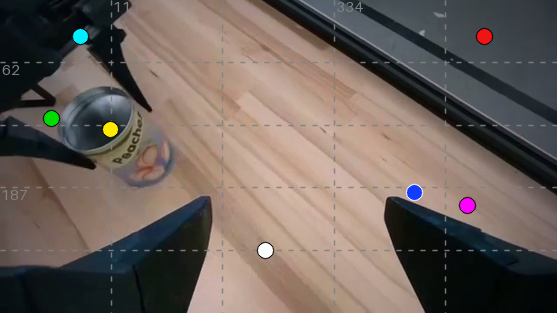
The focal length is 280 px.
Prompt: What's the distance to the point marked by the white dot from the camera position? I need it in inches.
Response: 11.2

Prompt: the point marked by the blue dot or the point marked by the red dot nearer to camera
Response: point marked by the blue dot

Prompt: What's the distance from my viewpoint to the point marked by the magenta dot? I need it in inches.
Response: 11.6

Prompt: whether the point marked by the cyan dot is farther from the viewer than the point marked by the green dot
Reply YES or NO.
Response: NO

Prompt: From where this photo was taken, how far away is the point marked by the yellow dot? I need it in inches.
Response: 9.6

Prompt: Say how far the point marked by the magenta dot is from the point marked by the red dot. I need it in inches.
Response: 60.1

